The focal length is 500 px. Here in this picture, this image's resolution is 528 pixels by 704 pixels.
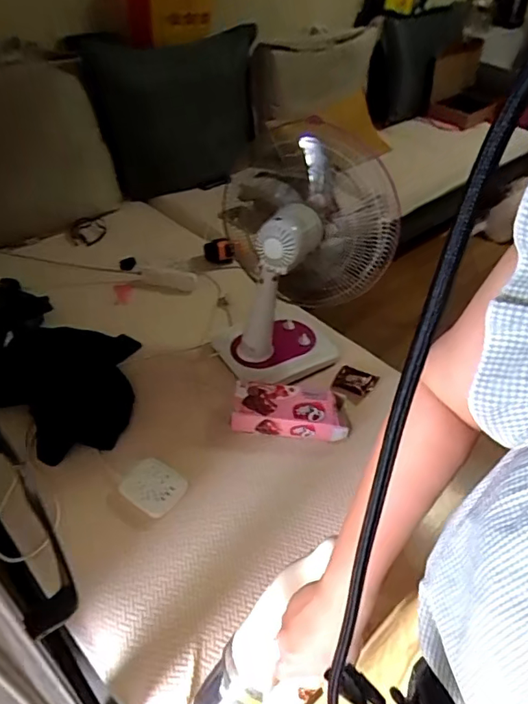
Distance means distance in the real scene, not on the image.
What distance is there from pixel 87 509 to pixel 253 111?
200.8 cm

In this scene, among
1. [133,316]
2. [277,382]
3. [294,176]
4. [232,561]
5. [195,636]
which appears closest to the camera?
[195,636]

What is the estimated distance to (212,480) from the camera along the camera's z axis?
103.3cm

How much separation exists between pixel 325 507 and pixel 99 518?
1.464 feet

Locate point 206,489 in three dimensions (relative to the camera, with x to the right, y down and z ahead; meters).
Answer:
(-0.118, 0.282, 1.022)

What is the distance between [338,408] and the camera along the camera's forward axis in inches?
47.44

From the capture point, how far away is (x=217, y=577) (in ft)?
2.997

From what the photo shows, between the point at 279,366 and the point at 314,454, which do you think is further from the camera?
the point at 279,366

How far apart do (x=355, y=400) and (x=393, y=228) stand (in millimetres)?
416

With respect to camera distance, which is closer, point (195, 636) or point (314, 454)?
point (195, 636)

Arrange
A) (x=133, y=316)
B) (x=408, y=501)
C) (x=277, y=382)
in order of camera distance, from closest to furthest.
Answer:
1. (x=408, y=501)
2. (x=277, y=382)
3. (x=133, y=316)

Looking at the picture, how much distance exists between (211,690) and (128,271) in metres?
1.170

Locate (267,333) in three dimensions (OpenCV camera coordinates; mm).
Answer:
(9, -48, 1286)

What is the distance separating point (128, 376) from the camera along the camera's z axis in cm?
121.9

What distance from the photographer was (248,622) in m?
0.597

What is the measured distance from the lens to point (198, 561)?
931 mm

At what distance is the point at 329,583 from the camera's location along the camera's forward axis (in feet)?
1.549

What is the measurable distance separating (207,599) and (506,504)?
71.7cm

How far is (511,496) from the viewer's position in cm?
30.9

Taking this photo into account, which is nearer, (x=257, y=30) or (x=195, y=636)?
(x=195, y=636)

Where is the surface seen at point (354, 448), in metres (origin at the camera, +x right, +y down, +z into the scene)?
(0.202, 0.217, 1.117)

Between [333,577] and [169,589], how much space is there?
521 millimetres

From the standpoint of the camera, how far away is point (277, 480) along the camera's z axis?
105.8cm
